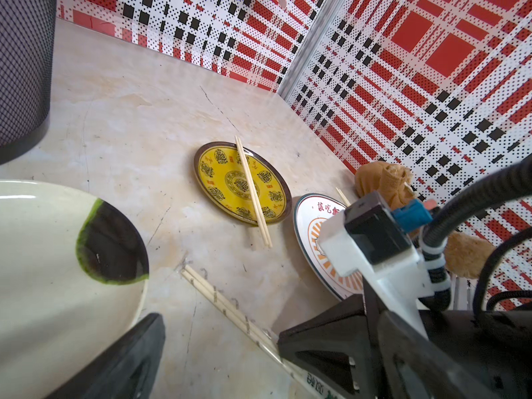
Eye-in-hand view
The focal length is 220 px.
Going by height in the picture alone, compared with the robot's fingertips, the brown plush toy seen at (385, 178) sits higher.
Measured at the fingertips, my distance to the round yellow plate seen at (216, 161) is 26.7 cm.
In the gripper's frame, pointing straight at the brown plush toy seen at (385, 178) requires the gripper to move down.
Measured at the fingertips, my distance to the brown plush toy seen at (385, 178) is 43.0 cm.
